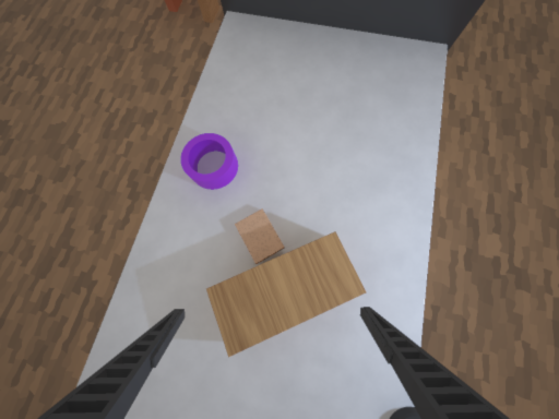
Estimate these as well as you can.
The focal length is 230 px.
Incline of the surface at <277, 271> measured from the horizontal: 0 deg
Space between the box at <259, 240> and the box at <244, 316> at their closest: 0.8 cm
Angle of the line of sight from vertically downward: 15 deg
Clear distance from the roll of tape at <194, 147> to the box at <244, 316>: 18.7 cm
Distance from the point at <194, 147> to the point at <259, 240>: 23.4 cm
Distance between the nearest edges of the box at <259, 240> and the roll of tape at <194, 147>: 9.0 cm
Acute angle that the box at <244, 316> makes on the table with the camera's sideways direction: 23 deg
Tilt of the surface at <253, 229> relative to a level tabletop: 0 deg
